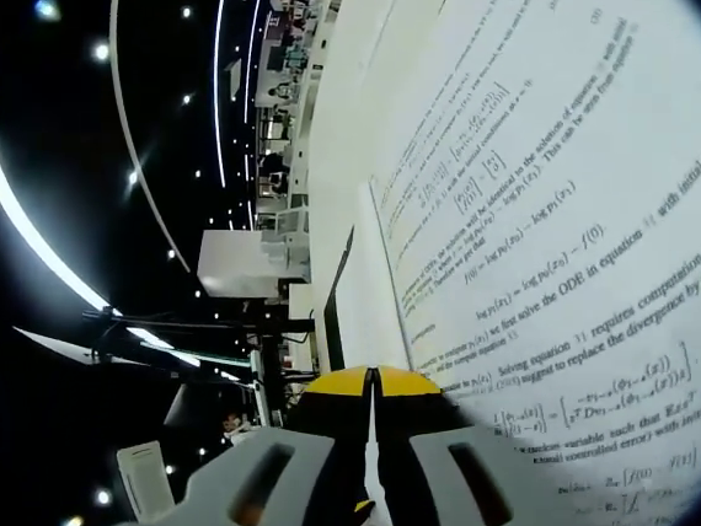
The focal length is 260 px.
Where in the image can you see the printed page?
(554, 239)

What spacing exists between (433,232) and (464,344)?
4.3cm

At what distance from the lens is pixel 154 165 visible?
2732 mm

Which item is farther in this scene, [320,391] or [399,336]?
[399,336]

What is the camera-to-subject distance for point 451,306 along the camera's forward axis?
0.083 meters

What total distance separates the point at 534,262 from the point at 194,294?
16.943 feet

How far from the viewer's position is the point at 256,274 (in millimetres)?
4181

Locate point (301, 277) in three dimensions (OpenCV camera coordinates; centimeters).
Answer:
(-80.7, 23.6, 426.3)

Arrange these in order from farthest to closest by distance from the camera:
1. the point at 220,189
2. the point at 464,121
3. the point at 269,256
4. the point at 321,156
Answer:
1. the point at 220,189
2. the point at 269,256
3. the point at 321,156
4. the point at 464,121

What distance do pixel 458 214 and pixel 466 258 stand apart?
0.015m

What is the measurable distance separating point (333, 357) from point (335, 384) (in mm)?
271

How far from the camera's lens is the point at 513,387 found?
53mm

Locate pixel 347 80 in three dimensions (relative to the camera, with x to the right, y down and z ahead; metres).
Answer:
(-0.008, -0.251, 0.294)

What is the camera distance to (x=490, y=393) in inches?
2.42

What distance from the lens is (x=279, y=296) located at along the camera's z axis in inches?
180.70

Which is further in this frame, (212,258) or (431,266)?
(212,258)

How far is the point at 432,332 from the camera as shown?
0.308ft

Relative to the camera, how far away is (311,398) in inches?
3.17
